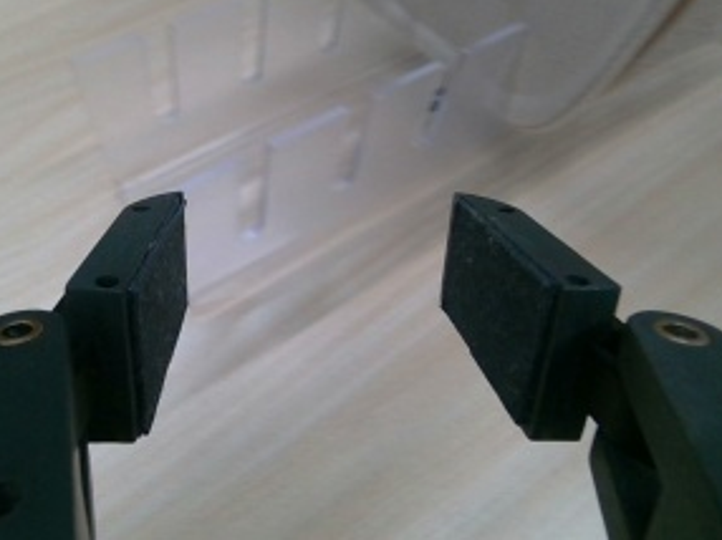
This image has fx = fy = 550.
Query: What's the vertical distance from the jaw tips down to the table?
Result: ~93 mm.
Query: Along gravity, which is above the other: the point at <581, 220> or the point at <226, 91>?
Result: The point at <226, 91>.
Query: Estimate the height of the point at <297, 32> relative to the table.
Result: ~44 mm.
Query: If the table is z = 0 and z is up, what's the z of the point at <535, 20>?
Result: ~70 mm.
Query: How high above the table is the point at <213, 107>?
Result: ~24 mm.
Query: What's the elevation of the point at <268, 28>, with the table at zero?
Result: ~51 mm.
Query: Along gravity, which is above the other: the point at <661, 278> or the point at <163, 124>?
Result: The point at <163, 124>.
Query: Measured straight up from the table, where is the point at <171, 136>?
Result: ~19 mm.
